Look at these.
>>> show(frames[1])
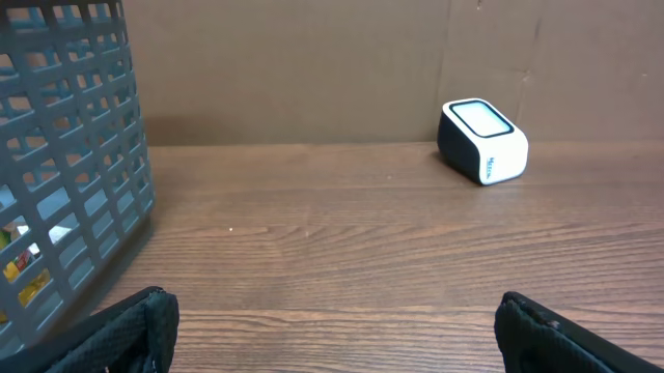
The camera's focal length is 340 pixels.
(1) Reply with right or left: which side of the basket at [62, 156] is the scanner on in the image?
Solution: right
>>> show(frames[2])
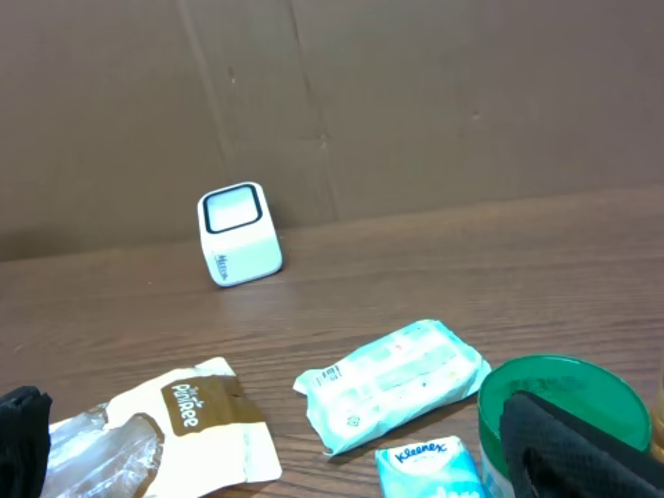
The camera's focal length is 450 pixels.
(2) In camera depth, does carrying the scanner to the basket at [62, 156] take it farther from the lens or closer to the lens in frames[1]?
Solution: closer
